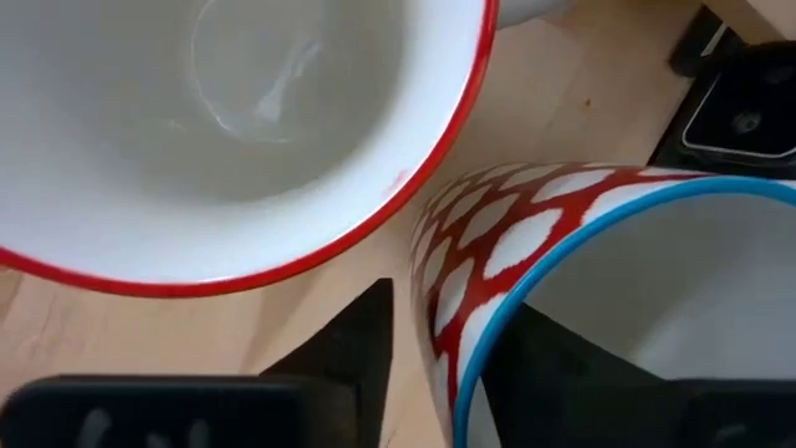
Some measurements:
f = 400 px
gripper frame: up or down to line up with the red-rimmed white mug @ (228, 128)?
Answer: up
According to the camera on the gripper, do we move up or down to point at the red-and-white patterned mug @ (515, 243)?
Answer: up
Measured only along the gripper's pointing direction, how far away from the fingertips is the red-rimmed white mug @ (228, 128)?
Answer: 5.3cm
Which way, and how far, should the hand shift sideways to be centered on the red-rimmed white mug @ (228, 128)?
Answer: 7.3cm to the left
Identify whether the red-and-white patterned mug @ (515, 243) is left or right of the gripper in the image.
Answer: right
